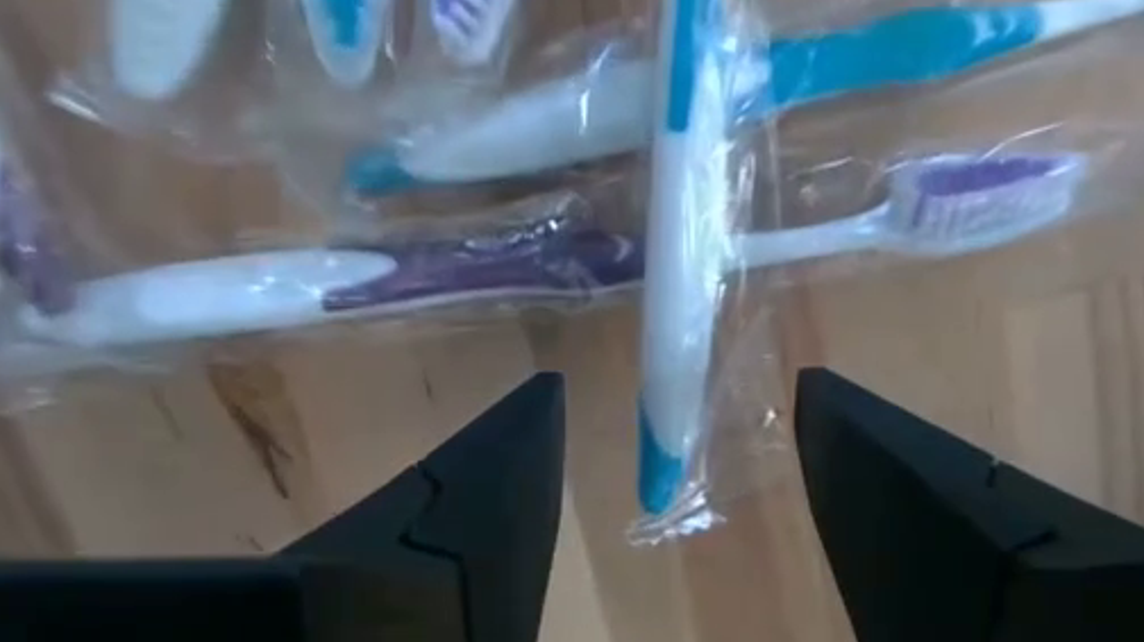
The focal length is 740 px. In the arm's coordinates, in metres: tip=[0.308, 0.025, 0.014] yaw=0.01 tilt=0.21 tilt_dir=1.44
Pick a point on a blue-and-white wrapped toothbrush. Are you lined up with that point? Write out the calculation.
Blue-and-white wrapped toothbrush: pixel (663, 205)
Going straight down, the gripper lands at: (694, 393)
Offset right in the picture: about -0.006 m
Offset up in the picture: about 0.028 m
Picture right, in the arm's axes = (cos(yaw), sin(yaw)) = (cos(0.01), sin(0.01)) = (1.000, 0.010)
Picture up, in the arm's axes = (-sin(yaw), cos(yaw)) = (-0.010, 1.000)
Move = offset right * picture right + offset up * picture up = -0.006 * (1.000, 0.010) + 0.028 * (-0.010, 1.000) = (-0.006, 0.028) m
Goal = tip + move = (0.308, 0.025) + (-0.006, 0.028) = (0.302, 0.053) m
Distance to move = sqrt((-0.006)^2 + 0.028^2) = 0.029 m
Lined up (within 0.02 m)? 0.029 >= 0.02, so no
